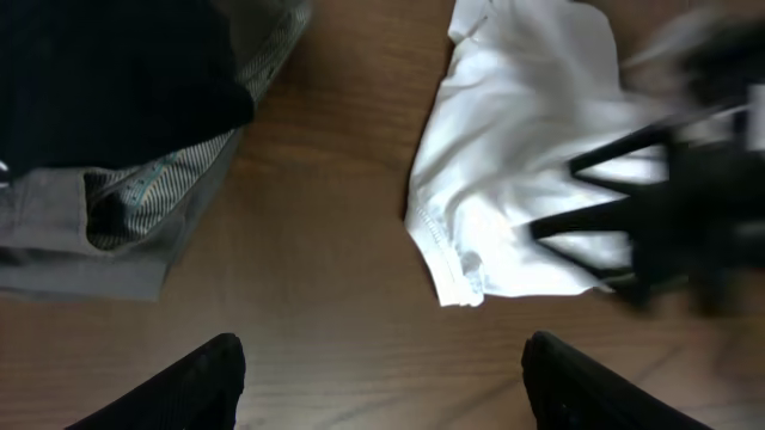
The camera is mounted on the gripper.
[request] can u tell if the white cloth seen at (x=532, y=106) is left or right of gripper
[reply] right
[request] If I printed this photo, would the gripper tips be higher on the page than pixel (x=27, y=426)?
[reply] yes
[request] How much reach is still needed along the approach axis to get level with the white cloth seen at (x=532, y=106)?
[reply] 290 millimeters
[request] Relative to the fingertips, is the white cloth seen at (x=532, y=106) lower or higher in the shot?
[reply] higher
